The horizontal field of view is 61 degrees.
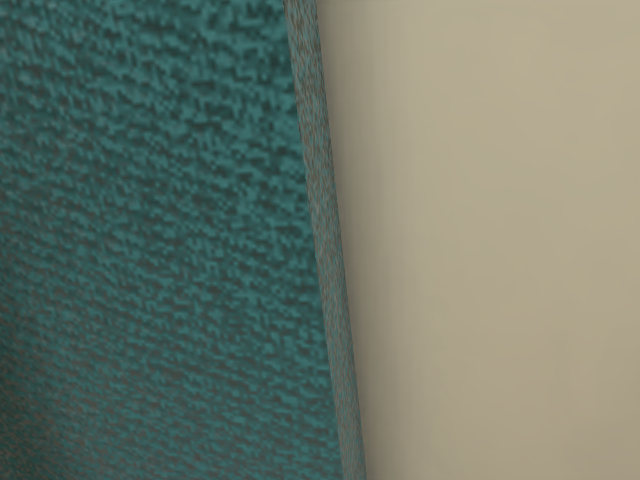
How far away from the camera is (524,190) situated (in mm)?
287

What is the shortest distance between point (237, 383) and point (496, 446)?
0.178 m

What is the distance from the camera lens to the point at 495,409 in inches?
13.39

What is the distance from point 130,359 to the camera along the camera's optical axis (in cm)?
30.7

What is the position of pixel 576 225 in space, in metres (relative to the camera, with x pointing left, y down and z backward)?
(-0.137, -0.008, -0.287)

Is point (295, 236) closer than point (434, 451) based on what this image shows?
Yes

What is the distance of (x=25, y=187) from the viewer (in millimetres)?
280

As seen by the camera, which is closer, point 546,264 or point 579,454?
point 546,264

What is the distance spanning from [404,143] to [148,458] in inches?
9.68

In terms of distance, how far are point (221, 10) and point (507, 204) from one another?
17.5 centimetres

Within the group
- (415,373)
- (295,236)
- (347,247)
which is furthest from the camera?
(415,373)

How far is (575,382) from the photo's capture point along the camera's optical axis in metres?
0.321

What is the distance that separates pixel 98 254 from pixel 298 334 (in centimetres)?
11.4

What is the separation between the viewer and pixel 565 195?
0.927 ft

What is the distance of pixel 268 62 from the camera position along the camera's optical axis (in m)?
0.228

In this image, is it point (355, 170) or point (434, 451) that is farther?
point (434, 451)

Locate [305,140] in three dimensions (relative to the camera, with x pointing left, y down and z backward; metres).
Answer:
(0.007, -0.045, -0.245)

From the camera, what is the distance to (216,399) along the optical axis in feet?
0.996

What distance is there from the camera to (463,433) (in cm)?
35.2

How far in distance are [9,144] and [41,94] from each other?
0.115ft

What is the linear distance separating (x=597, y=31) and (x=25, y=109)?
27.6 centimetres

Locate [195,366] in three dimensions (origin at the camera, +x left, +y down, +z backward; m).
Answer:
(0.069, 0.070, -0.298)

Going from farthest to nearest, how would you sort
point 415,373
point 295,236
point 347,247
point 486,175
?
point 415,373 → point 347,247 → point 486,175 → point 295,236
